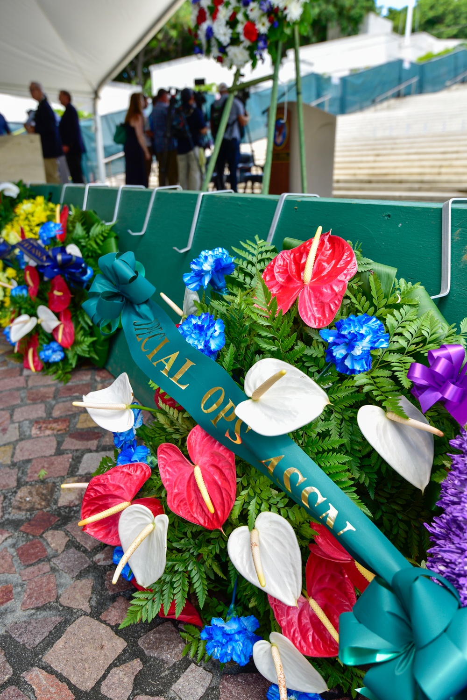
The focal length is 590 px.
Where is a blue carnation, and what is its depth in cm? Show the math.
Position in the image: (354, 343)
Endpoints: (326, 361), (380, 321)
Span in pixels = √((380 − 326)² + (361 − 321)²) = 67 px
True span ≈ 8.2 cm
Distance from the camera = focal length × true span ÷ span in pixels = 590 × 8.2 ÷ 67 = 72.2 cm
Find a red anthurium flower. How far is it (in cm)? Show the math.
Position in the image: (199, 479)
Endpoints: (190, 431), (215, 529)
Span in pixels = √((215 − 190)² + (529 − 431)²) = 101 px
True span ≈ 13.0 cm
Distance from the camera = focal length × true span ÷ span in pixels = 590 × 13.0 ÷ 101 = 75.9 cm
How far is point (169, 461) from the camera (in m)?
0.79
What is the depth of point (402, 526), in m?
0.76
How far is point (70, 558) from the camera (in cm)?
95.9
